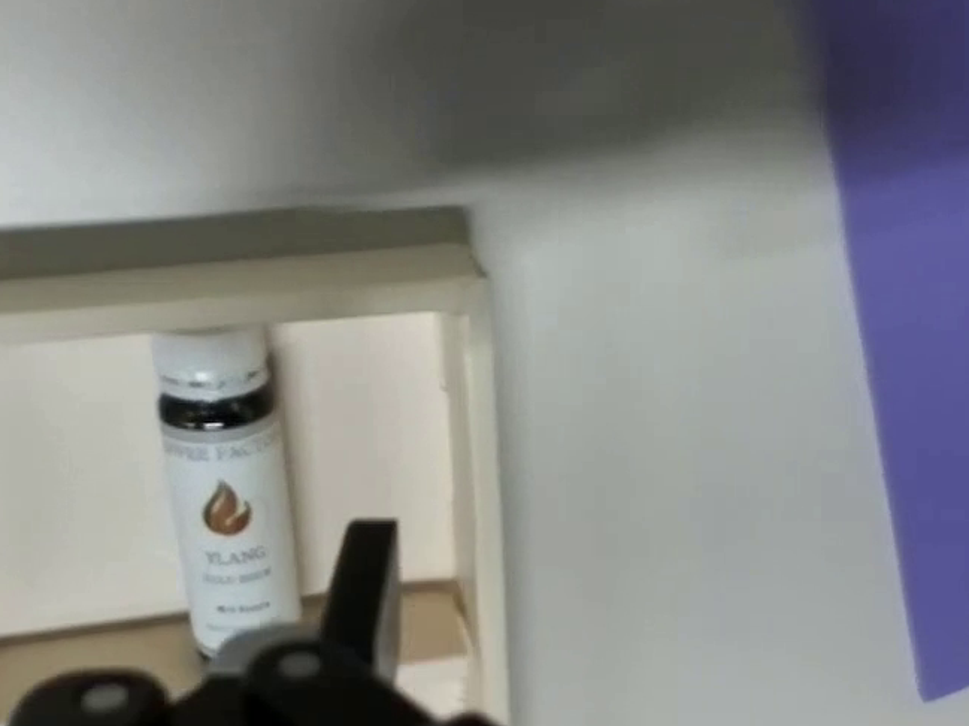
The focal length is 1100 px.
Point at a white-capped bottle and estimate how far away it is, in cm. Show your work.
Pixel: (230, 507)
Edge pixels: (169, 498), (287, 483)
Apparent size = sqrt((287 - 169)^2 + (498 - 483)^2) = 119 px
Real size: about 2.5 cm
Depth = focal length * real size / apparent size = 1100 * 2.5 / 119 = 23.1 cm
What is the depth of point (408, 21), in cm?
21.6
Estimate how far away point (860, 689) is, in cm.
31.8
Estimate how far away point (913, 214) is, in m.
0.256
